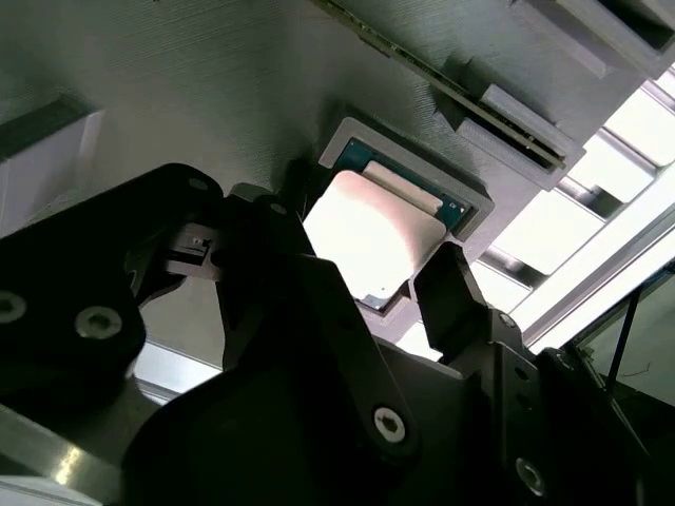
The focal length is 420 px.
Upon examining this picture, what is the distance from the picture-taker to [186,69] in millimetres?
126

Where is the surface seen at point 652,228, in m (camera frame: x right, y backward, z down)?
(0.124, -0.162, -0.009)

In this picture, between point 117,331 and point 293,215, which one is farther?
point 293,215

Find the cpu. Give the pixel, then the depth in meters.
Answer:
[370,237], 0.141 meters

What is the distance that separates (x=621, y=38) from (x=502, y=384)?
0.086m

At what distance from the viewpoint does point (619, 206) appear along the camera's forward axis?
157 mm

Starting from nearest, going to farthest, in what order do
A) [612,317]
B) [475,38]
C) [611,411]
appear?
1. [611,411]
2. [475,38]
3. [612,317]

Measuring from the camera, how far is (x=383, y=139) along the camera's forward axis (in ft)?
0.412

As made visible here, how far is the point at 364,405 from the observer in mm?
64

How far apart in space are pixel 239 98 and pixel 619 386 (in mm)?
1600

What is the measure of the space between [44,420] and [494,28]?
0.443 feet

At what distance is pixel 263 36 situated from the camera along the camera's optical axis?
120 millimetres

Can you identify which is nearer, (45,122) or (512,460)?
(512,460)

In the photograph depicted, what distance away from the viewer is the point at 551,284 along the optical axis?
7.04 inches

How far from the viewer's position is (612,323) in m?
1.126

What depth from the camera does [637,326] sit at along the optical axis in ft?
3.740

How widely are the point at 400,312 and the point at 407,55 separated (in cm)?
10.3

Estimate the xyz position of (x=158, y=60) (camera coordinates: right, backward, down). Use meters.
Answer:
(-0.053, -0.125, -0.057)
